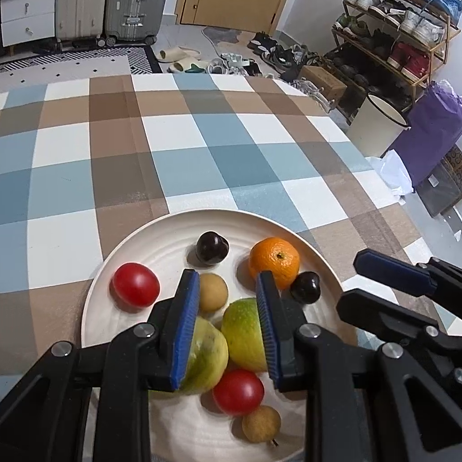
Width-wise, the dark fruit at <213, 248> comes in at 24 millimetres.
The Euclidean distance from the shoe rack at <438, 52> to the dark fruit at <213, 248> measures 1521 millimetres.
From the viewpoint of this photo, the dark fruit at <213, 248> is 199 millimetres away.
